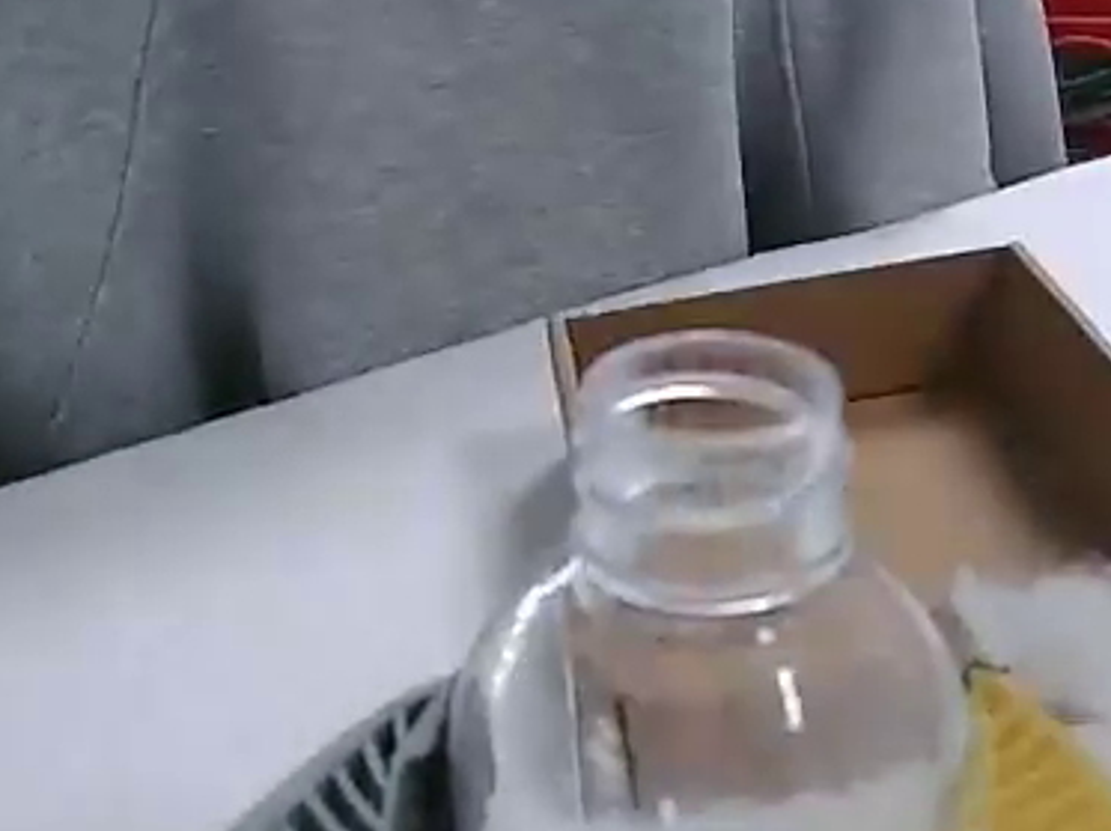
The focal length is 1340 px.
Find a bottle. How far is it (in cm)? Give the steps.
Pixel: (713, 722)
Opposite edges: (454, 763), (960, 763)
Size in the image = 960 − 454 = 506 px
Real size ≈ 4.4 cm
Depth = focal length × real size ÷ size in the image = 1340 × 4.4 ÷ 506 = 11.7 cm
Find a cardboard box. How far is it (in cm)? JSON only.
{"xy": [1017, 454], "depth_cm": 45.5}
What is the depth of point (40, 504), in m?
0.488
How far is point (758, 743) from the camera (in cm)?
10.9
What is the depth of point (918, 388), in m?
0.493
